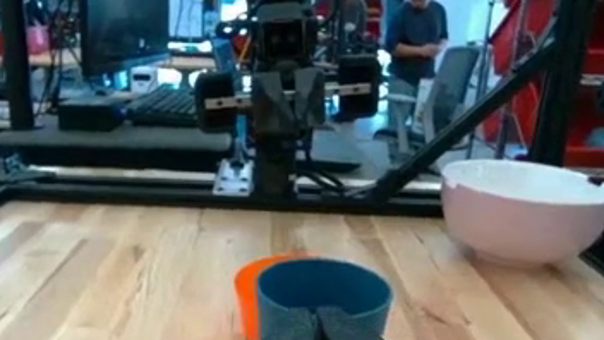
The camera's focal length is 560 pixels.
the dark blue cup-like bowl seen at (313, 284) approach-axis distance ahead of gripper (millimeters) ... 229
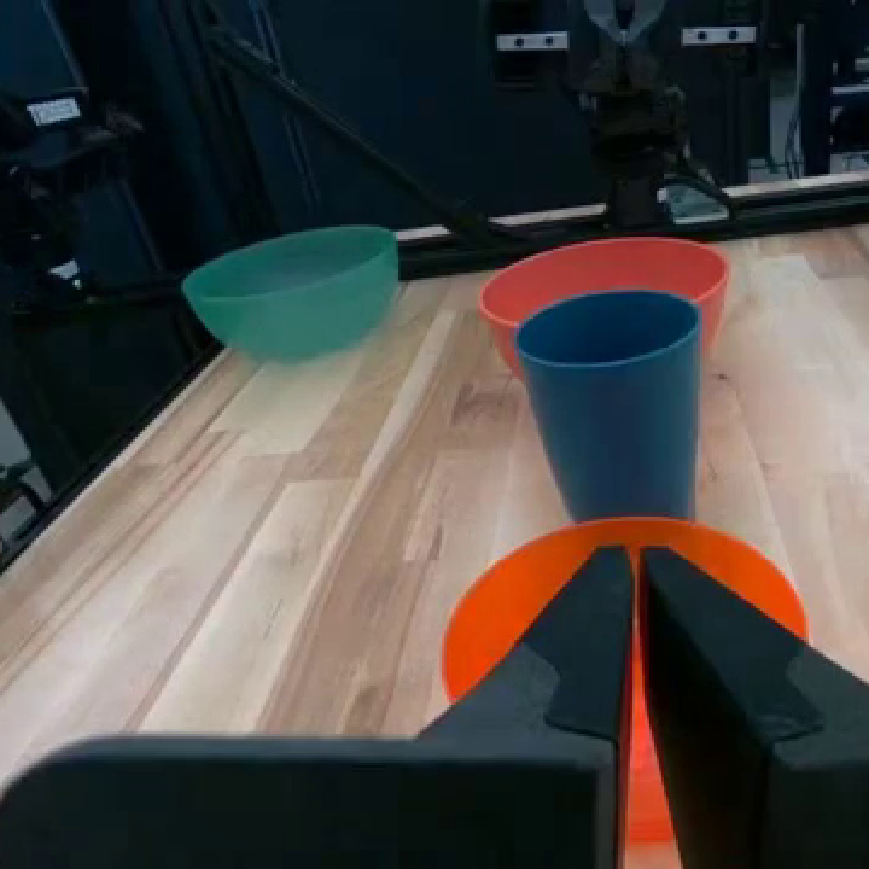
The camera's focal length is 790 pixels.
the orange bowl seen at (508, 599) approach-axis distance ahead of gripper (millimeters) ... 155
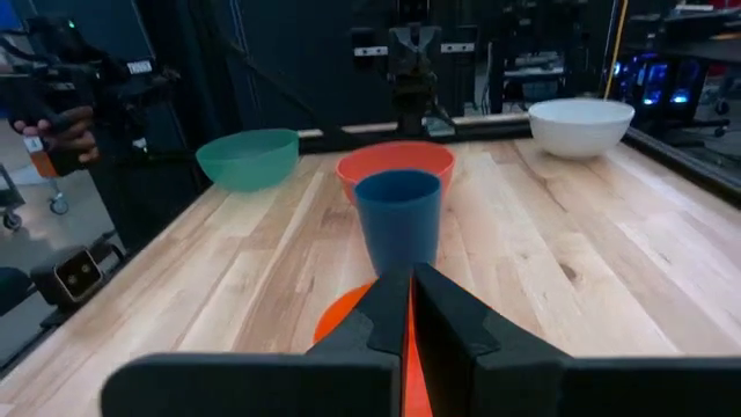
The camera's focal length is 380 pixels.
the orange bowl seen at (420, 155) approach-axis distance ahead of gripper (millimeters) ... 428
